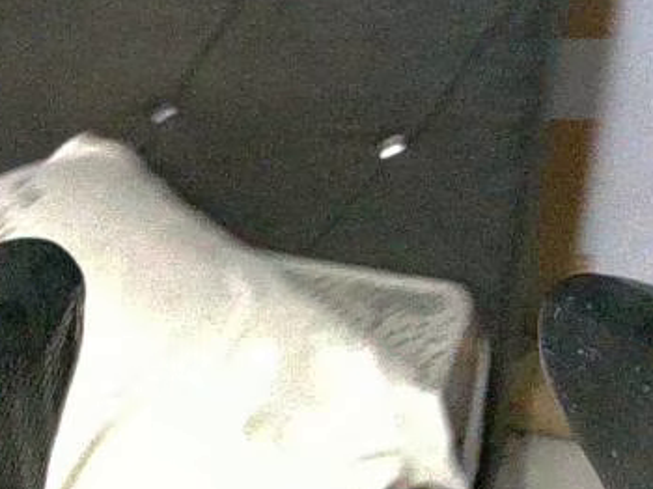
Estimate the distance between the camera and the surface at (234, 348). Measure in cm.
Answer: 50.5 cm
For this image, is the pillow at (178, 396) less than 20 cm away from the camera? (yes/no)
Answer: no
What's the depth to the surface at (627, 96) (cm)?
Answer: 107.7 cm
